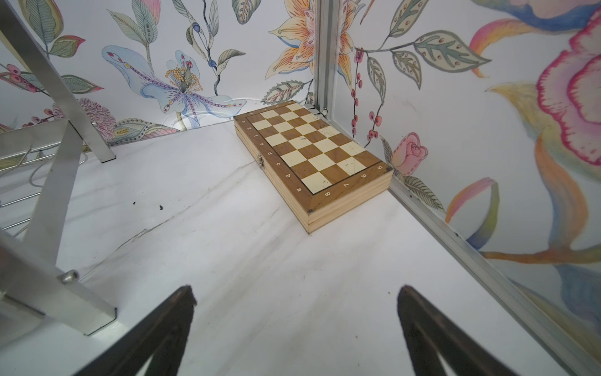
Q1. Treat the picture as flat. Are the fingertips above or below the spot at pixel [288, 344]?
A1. above

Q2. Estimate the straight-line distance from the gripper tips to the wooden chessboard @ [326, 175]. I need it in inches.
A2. 6.4

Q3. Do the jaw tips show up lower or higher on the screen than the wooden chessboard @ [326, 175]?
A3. lower

